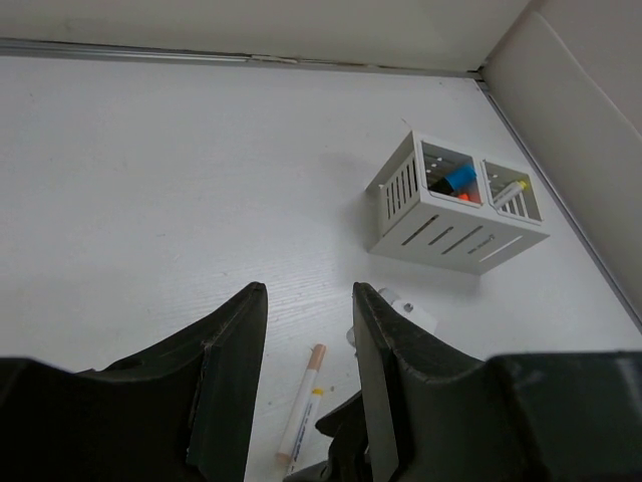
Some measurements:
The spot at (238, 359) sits 10 cm from the camera.
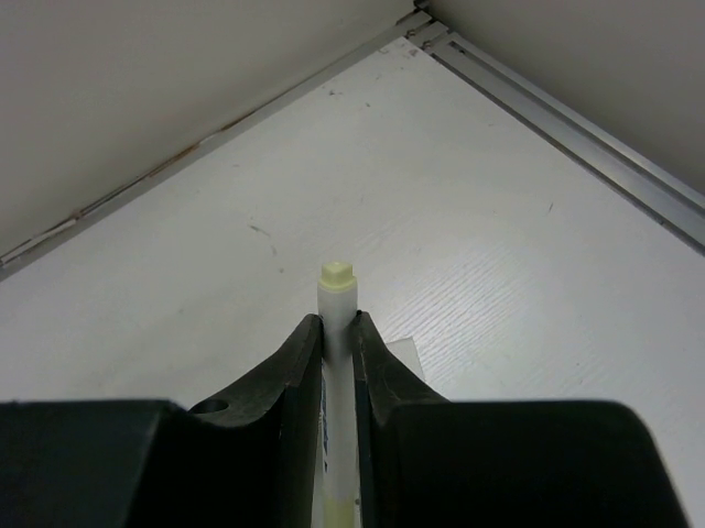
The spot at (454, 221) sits 37 cm from the camera.
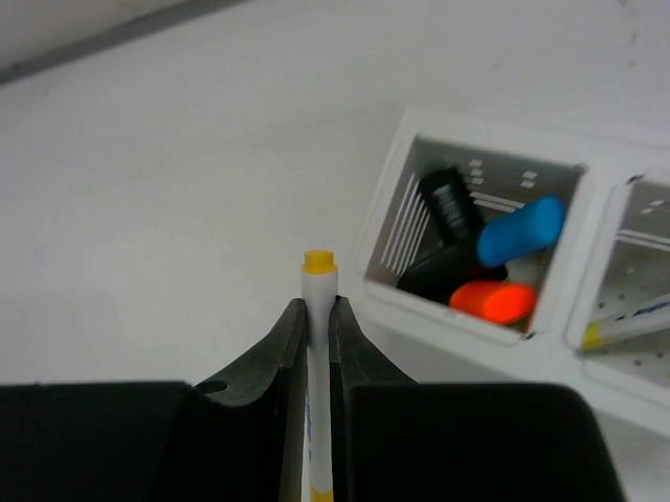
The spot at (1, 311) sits 47 cm from the camera.
